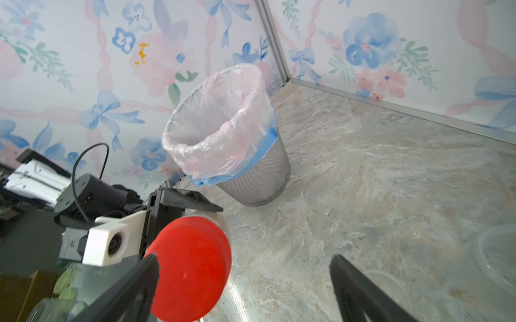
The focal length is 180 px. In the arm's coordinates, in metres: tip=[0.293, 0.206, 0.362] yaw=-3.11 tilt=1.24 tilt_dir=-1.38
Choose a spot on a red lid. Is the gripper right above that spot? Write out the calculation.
Red lid: pixel (190, 247)
Where the gripper would land: (331, 318)
Error right in the picture ≈ -0.054 m
Error up in the picture ≈ 0.020 m
Picture right, in the arm's axes = (cos(yaw), sin(yaw)) = (cos(-3.11), sin(-3.11)) = (-1.000, -0.032)
Picture up, in the arm's axes = (-sin(yaw), cos(yaw)) = (0.032, -1.000)
Move = error right × picture right + error up × picture up = -0.054 × (-1.000, -0.032) + 0.020 × (0.032, -1.000) = (0.055, -0.018) m
Target = tip + move = (0.293, 0.206) + (0.055, -0.018) = (0.348, 0.188) m
Length of the move = √(0.055² + (-0.018)²) = 0.058 m
Lined up (within 0.02 m)? 0.058 ≥ 0.02, so no
